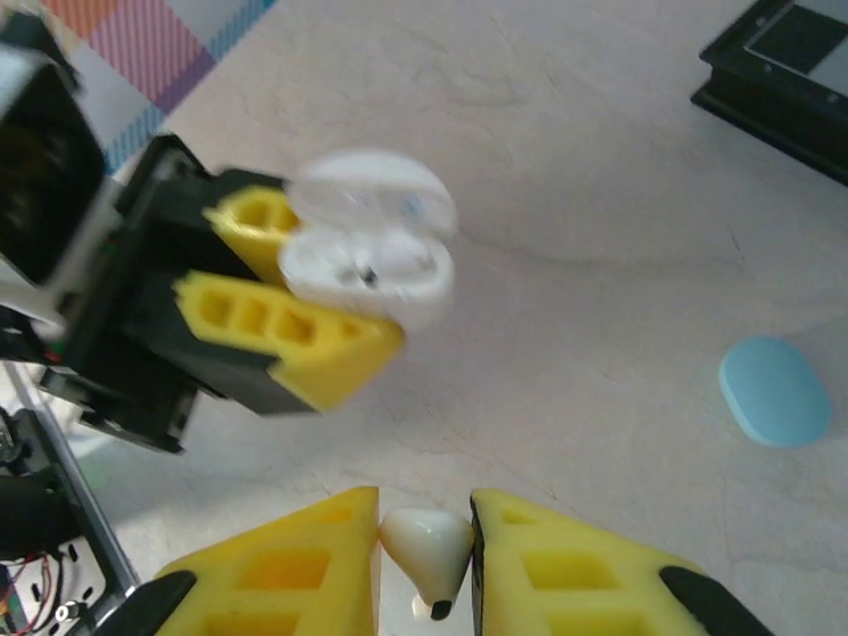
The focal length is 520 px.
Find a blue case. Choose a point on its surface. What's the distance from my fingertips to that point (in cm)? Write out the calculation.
Where the fingertips would meet: at (426, 516), depth ≈ 9.3 cm
Blue case: at (775, 387), depth ≈ 26.8 cm
Ahead = object depth − fingertip depth = 26.8 − 9.3 = 17.5 cm
Right of the fingertips ≈ 18.5 cm
Down from the fingertips ≈ 0.0 cm
Total distance = √(ahead² + right² + down²) = √(17.5² + 18.5² + 0.0²) = 25.5 cm
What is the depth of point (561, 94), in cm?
40.0
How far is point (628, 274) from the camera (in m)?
0.34
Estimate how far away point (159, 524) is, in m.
0.39
